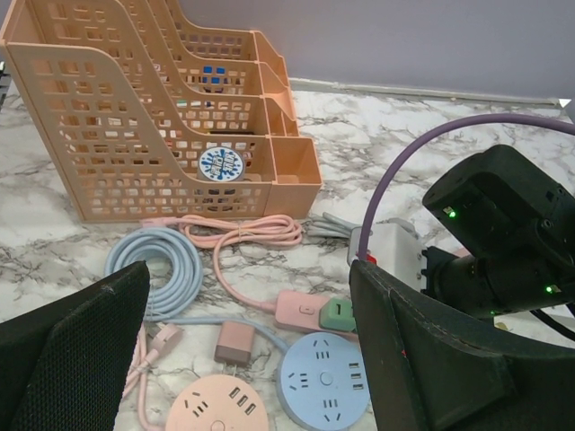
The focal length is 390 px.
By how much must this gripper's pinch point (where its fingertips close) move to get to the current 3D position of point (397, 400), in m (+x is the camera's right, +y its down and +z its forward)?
(0.043, 0.027, -0.048)

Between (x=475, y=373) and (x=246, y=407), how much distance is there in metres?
0.401

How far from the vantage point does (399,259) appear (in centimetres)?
34.4

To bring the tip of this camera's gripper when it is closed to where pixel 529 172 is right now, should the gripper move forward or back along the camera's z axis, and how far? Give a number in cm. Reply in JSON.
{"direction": "forward", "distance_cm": 12.6}

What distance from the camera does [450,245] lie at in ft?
2.043

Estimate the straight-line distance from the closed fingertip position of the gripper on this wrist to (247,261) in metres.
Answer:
0.392

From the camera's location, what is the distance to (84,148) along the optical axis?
40.7 cm

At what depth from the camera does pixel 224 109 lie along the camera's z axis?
0.599 m

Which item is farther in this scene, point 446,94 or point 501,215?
point 446,94

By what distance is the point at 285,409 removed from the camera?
1.435 feet

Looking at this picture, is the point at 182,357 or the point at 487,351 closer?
the point at 487,351

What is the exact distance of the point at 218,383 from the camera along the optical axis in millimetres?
420

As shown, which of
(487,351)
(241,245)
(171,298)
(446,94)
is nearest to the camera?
(487,351)

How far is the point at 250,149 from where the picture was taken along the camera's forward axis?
56.0 centimetres

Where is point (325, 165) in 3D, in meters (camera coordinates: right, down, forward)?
(0.063, -0.083, 0.658)

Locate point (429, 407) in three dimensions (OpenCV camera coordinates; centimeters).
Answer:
(3.0, 4.0, 8.2)

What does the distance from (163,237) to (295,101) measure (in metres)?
0.385

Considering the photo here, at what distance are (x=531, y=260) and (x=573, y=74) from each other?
0.794 m

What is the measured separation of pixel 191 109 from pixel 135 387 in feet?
1.283

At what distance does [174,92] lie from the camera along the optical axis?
0.556m

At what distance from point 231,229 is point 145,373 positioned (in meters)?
0.211

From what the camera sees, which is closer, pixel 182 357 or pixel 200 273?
pixel 182 357

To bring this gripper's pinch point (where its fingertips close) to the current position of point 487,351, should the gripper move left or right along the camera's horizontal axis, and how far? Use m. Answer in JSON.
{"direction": "right", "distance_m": 0.048}

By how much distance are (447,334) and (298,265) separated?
472mm

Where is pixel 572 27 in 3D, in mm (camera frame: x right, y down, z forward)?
(533, -352, 754)

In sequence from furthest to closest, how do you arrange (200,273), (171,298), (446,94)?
1. (446,94)
2. (200,273)
3. (171,298)

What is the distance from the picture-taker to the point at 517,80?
84.7 centimetres
